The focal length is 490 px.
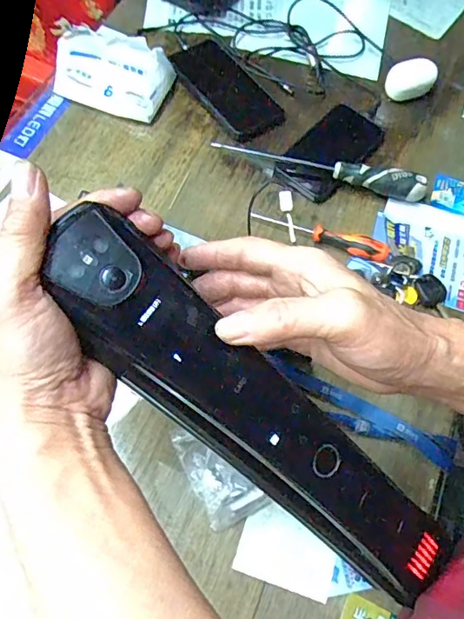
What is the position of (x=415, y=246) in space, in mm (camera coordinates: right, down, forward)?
(213, -73, 568)

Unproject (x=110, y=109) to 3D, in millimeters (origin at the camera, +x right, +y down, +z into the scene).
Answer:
(-156, -257, 630)

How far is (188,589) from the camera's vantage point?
8.71 inches

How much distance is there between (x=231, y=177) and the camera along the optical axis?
0.60 metres

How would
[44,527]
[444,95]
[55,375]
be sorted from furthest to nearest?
1. [444,95]
2. [55,375]
3. [44,527]

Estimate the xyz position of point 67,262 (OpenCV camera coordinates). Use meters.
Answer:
(-0.083, -0.024, 0.247)

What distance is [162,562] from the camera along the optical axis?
0.22 meters

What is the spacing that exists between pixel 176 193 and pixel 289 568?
0.42 metres

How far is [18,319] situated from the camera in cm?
22.3

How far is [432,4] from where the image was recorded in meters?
0.77

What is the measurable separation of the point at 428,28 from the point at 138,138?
0.48 m

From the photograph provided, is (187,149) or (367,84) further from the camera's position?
(367,84)

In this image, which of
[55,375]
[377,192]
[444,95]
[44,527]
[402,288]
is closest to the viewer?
[44,527]

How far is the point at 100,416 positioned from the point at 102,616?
94 mm

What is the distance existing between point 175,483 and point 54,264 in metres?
0.27

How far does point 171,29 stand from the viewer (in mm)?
720

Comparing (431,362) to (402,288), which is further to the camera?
(402,288)

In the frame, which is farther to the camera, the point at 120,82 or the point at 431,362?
the point at 120,82

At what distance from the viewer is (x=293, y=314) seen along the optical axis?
23.8 cm

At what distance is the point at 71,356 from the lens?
0.24 m

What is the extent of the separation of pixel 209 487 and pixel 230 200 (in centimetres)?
32.8

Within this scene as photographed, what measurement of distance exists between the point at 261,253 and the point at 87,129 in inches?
17.16

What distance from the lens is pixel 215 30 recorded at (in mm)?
723
